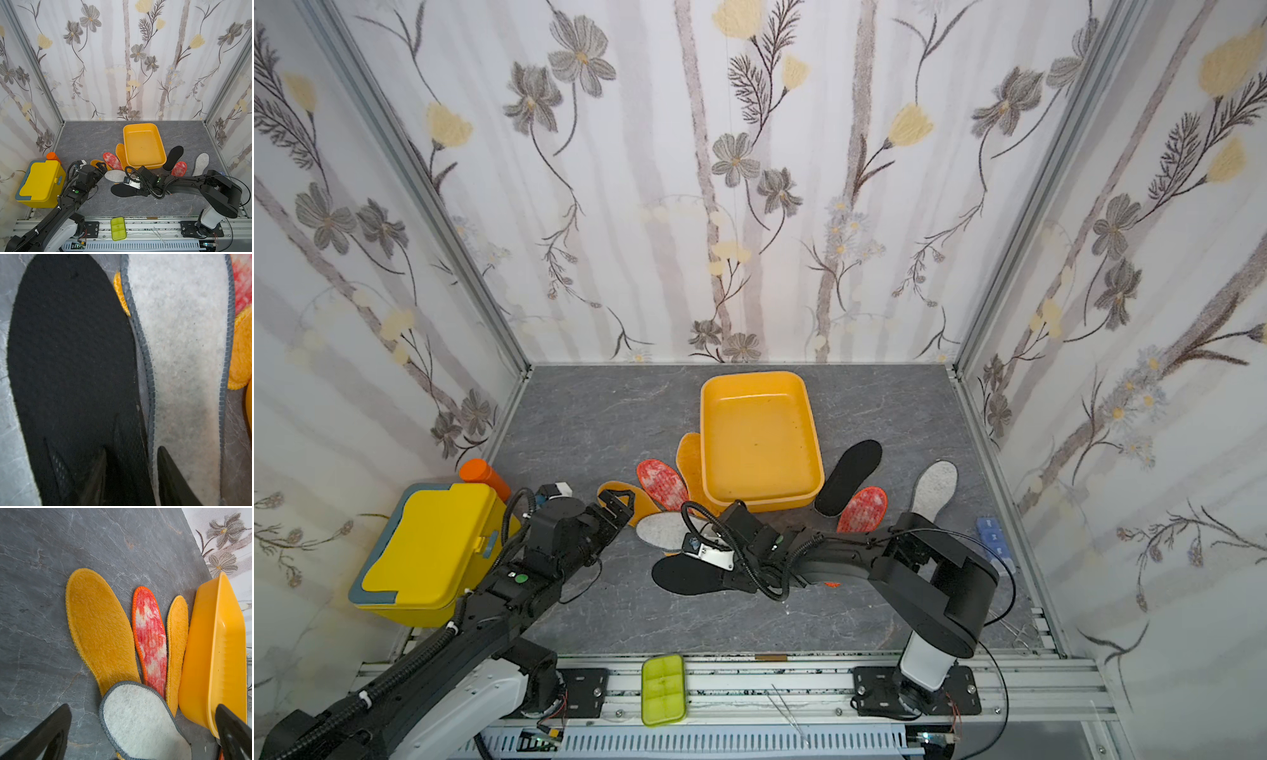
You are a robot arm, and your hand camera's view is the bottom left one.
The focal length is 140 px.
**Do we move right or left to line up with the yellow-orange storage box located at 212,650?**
Right

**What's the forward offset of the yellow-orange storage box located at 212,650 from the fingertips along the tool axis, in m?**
0.150 m

